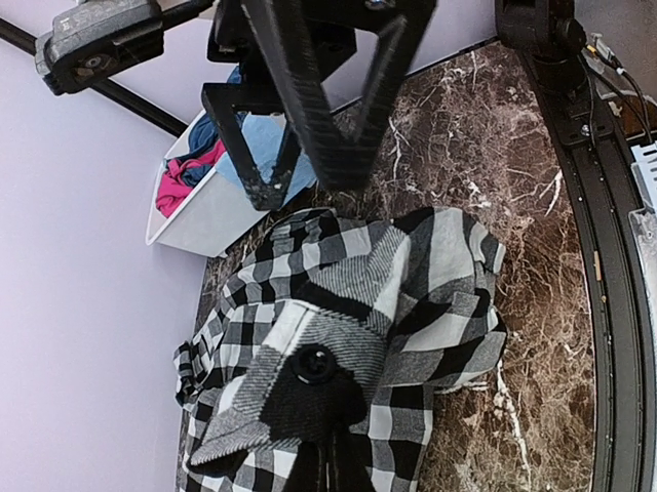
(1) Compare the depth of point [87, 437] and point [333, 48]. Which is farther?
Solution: Point [87, 437] is farther.
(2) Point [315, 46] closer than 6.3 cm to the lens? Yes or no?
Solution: No.
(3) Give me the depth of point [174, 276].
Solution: 73.7 cm.
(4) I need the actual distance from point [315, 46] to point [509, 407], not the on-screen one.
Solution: 33.6 cm or so.
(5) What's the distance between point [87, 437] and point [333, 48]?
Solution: Just about 73.6 cm.
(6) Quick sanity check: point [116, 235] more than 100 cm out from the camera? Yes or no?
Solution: No.
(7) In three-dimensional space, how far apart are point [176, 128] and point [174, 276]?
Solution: About 36.7 cm.
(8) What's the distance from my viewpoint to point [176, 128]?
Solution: 79.6 cm, roughly.
